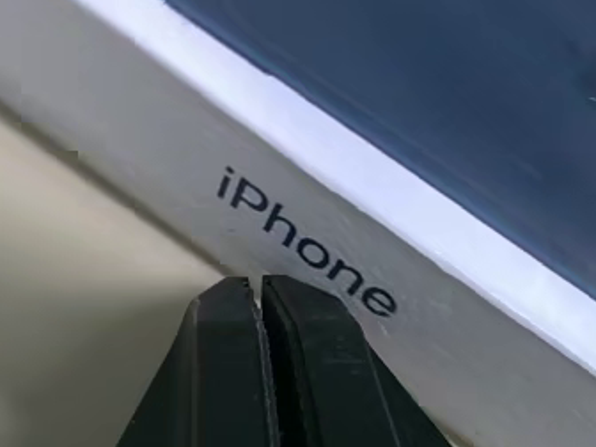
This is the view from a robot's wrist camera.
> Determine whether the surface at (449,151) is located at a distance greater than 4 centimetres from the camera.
Yes
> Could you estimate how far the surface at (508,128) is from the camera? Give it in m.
0.098 metres
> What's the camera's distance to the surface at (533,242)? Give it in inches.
3.5 inches
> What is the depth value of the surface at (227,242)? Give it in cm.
10.3 centimetres
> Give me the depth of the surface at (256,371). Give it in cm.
7.1 centimetres
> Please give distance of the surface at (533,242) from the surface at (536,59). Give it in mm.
33 millimetres
